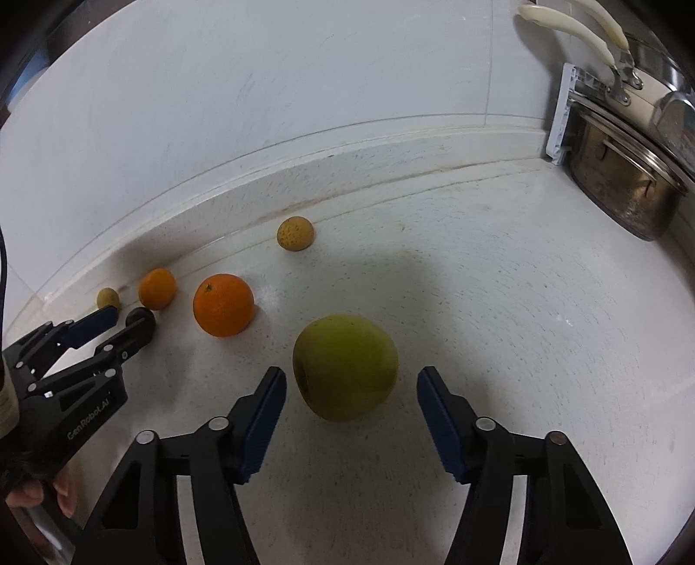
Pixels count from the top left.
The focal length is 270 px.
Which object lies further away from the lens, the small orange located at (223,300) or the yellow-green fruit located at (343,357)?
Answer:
The small orange is deeper.
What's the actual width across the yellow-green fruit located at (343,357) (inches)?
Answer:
About 1.8 in.
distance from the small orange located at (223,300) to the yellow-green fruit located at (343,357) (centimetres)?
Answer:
I'd say 8.7 cm.
